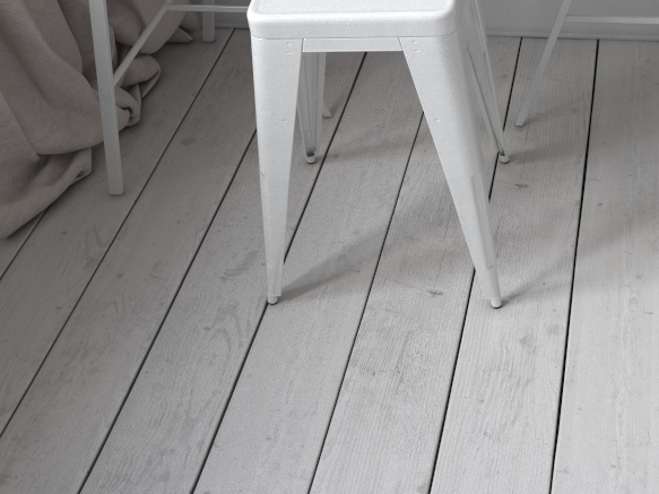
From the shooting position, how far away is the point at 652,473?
140cm

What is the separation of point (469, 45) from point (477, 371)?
23.1 inches

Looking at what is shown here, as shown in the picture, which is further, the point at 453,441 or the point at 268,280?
the point at 268,280

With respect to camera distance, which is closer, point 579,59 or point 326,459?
point 326,459

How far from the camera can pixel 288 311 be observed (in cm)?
174

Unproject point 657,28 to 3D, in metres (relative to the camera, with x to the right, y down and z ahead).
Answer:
(0.73, -0.49, 2.19)

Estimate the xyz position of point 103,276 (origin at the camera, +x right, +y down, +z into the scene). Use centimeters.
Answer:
(-41, 5, 188)

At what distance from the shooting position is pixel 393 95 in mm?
2174

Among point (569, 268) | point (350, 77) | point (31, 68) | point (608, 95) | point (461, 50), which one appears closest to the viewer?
point (461, 50)

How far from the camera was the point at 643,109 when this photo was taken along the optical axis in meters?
2.02

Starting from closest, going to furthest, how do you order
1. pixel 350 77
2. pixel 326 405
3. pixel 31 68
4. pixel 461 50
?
1. pixel 461 50
2. pixel 326 405
3. pixel 31 68
4. pixel 350 77

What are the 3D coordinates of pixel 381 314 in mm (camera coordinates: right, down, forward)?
(89, 116, 1706)

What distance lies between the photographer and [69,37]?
2046 millimetres

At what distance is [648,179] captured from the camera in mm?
1863

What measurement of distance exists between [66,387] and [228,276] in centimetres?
34

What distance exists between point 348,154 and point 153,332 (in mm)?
560

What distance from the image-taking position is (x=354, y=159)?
203 cm

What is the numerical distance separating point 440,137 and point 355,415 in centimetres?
45

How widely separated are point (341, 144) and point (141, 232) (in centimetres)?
44

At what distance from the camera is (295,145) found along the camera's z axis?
209 centimetres

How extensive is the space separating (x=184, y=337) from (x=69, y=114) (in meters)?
0.58

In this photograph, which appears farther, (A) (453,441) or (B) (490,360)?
(B) (490,360)

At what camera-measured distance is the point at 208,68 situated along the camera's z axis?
7.70 ft
